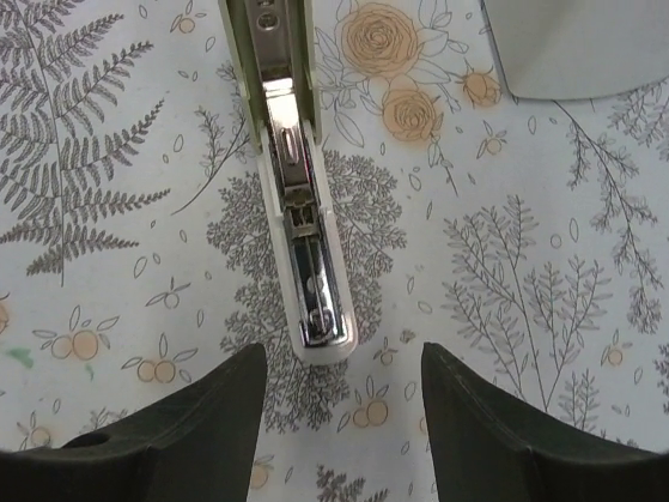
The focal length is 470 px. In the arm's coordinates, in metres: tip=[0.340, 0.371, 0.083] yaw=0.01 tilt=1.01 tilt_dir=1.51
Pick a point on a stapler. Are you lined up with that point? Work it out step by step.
Stapler: at (271, 32)
Where the gripper would land if lowered straight down: (332, 354)
Gap right in the picture ≈ -0.025 m
Gap up in the picture ≈ 0.103 m
Picture right, in the arm's axes = (cos(yaw), sin(yaw)) = (cos(0.01), sin(0.01)) = (1.000, 0.010)
Picture up, in the arm's axes = (-sin(yaw), cos(yaw)) = (-0.010, 1.000)
Move = gap right × picture right + gap up × picture up = -0.025 × (1.000, 0.010) + 0.103 × (-0.010, 1.000) = (-0.026, 0.103) m
Goal = tip + move = (0.340, 0.371) + (-0.026, 0.103) = (0.314, 0.474) m
Distance to move = √((-0.026)² + 0.103²) = 0.106 m
Lined up (within 0.02 m)? 0.106 ≥ 0.02, so no
